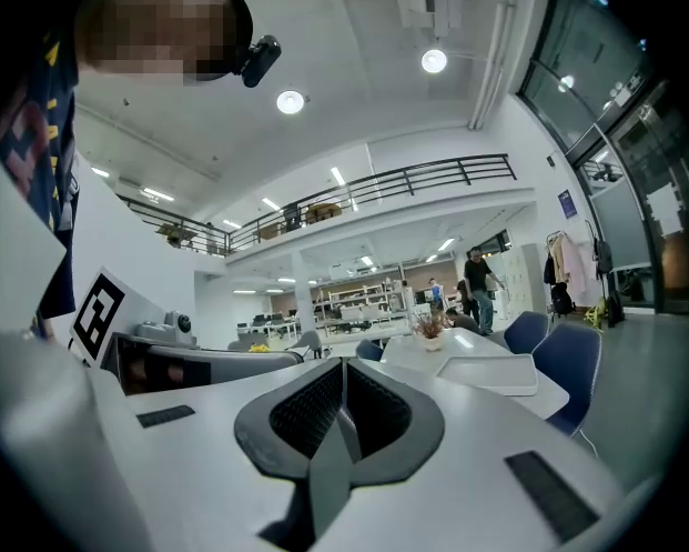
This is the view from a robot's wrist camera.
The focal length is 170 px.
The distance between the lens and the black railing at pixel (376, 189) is 11ft.
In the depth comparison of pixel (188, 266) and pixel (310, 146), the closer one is pixel (188, 266).
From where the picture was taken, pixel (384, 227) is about 10ft away.
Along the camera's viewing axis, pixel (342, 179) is 18ft out.
